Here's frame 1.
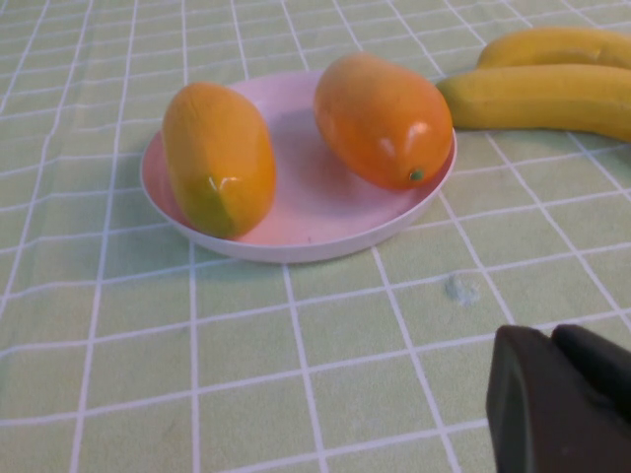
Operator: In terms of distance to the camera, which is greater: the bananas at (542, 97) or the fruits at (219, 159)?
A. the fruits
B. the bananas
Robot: B
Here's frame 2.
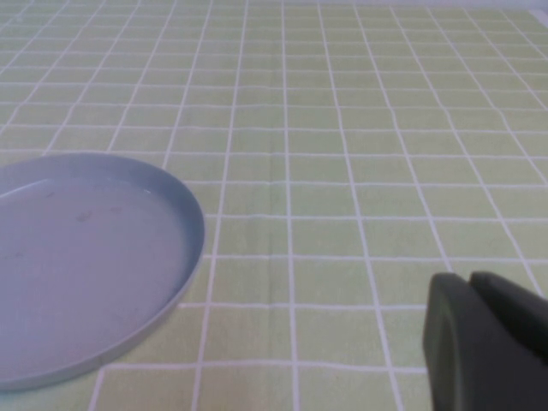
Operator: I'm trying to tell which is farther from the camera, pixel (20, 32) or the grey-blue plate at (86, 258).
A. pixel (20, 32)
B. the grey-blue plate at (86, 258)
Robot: A
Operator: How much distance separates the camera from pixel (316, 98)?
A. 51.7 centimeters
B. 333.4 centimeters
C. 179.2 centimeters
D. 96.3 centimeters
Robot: A
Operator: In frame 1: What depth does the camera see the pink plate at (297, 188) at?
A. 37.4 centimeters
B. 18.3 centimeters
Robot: A
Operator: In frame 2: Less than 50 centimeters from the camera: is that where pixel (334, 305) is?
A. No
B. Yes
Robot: B
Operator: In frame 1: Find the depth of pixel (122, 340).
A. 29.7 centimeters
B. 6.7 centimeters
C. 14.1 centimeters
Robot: A
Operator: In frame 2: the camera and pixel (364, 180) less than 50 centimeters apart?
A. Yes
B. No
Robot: A
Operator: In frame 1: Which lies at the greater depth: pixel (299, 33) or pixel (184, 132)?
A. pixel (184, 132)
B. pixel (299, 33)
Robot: B
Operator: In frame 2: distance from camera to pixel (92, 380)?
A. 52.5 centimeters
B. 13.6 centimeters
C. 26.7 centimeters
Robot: C
